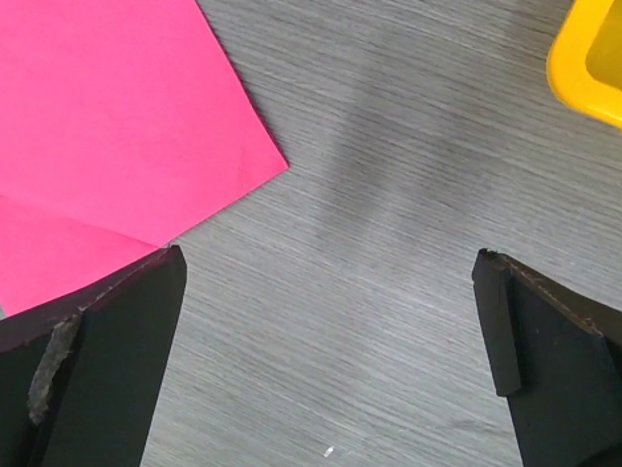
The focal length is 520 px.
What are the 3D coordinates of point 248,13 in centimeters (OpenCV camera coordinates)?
(-3.3, -11.5, 26.7)

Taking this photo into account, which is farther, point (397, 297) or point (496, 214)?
point (397, 297)

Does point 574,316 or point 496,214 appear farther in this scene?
point 496,214

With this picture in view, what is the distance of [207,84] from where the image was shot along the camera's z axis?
0.916 feet

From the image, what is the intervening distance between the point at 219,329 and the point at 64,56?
0.180 metres

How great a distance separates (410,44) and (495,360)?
0.172 m

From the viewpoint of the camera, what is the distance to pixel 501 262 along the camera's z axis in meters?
0.131

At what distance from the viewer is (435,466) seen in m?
0.291

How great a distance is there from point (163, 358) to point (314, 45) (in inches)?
7.21

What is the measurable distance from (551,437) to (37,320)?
3.85 inches

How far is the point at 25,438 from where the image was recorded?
8.1 centimetres

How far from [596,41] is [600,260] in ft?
0.344

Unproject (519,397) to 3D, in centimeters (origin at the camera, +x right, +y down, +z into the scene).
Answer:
(4.8, 3.7, 11.8)

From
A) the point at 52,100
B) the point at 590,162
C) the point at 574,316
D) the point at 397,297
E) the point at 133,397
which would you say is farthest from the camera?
the point at 52,100

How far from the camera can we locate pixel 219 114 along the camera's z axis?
0.281 m

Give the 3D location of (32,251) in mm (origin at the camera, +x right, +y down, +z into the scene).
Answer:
(-170, 10, 327)

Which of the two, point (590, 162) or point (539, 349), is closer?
point (539, 349)

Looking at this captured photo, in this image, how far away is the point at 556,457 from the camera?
0.322ft

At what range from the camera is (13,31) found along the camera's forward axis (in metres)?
0.302

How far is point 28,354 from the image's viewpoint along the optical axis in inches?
3.16

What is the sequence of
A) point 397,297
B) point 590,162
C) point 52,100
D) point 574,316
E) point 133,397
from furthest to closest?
point 52,100 > point 397,297 > point 590,162 > point 133,397 > point 574,316

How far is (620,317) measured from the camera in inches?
3.66

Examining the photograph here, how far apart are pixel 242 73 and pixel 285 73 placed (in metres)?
0.024
